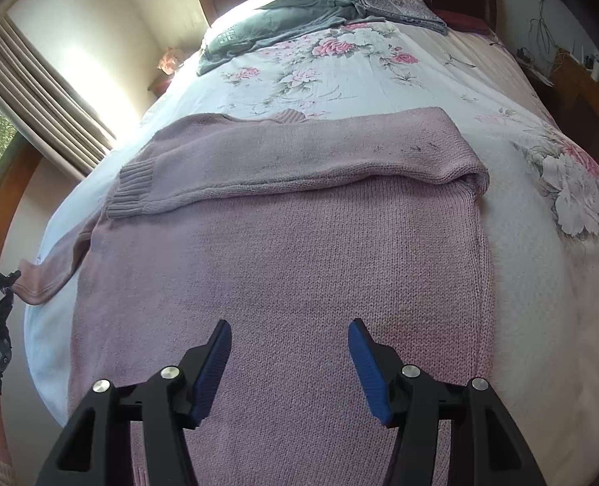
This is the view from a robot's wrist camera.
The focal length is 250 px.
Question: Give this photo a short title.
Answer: Folding a sweater on a bed

Question: what depth is the spot at [325, 107] at
Report lengths in millimeters. No need to be exact. Answer in JSON.
Answer: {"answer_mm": 486}

Question: Compare the depth of the spot at [322, 307] and the spot at [269, 98]; which is closer to the camera? Answer in JSON.
Answer: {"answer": "spot at [322, 307]"}

Question: Is the sweater at [282, 266] located more distant from the camera compared to the spot at [421, 300]? Answer in JSON.
Answer: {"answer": true}

Question: depth from camera for the spot at [438, 227]
Report lengths in millimeters. No need to be exact. Answer in JSON.
Answer: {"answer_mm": 152}

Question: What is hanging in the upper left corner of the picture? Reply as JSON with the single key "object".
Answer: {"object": "curtain"}

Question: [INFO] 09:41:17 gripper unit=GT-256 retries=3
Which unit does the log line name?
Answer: The log line names unit GT-256.

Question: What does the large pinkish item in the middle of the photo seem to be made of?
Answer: It seems to be made of knitted yarn.

